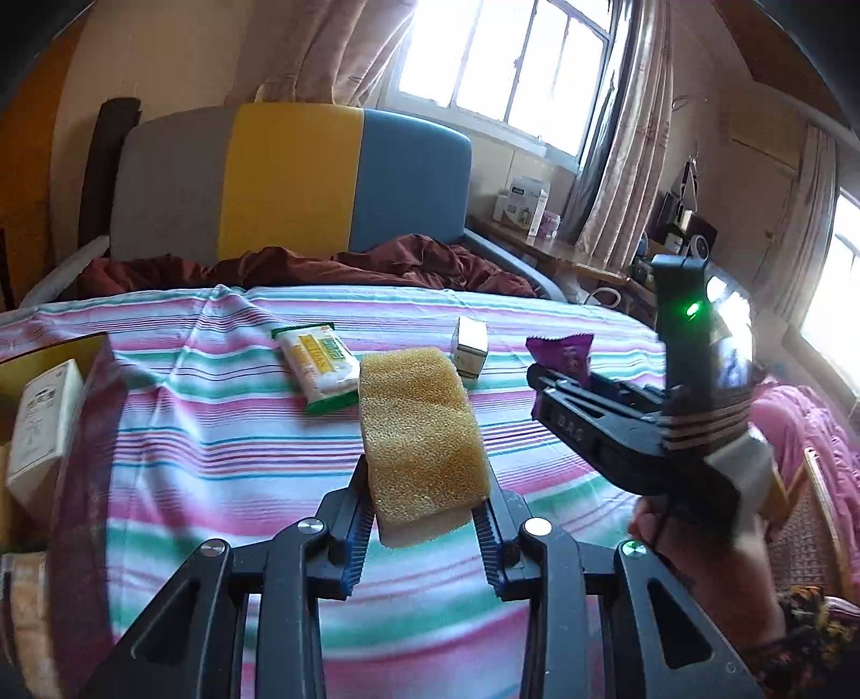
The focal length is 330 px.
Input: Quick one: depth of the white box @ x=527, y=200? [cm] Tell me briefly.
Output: Along the camera's viewing axis, the white box @ x=527, y=200 is 115.0 centimeters out.
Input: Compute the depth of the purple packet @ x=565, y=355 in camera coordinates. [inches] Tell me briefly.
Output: Looking through the camera, the purple packet @ x=565, y=355 is about 8.9 inches away.
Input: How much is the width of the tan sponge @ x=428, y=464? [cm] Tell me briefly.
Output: Edge to edge, the tan sponge @ x=428, y=464 spans 3.7 centimeters.
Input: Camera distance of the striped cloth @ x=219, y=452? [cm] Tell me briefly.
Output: The camera is separated from the striped cloth @ x=219, y=452 by 17.9 centimeters.
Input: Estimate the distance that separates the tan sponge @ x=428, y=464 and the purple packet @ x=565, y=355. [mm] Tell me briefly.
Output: The distance from the tan sponge @ x=428, y=464 to the purple packet @ x=565, y=355 is 172 millimeters.
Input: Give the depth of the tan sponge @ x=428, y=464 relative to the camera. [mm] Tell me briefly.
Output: Relative to the camera, the tan sponge @ x=428, y=464 sits at a depth of 96 millimeters.
